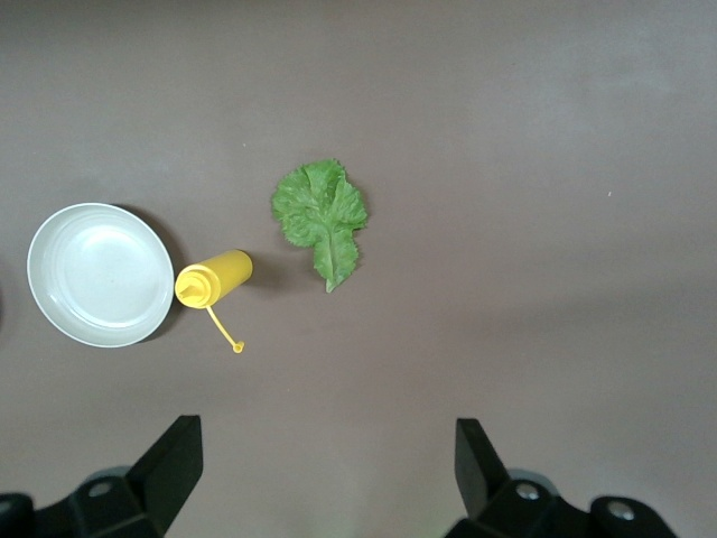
Operator: Which direction, left or right from the camera's perspective, does the green lettuce leaf travel if someone pushes it directly toward the yellow squeeze bottle at (203, 283)?
Robot: left
Operator: A person stands in front of the camera, facing it. Which of their hands, left or right, is nearer to the yellow squeeze bottle at (203, 283)?
Robot: right
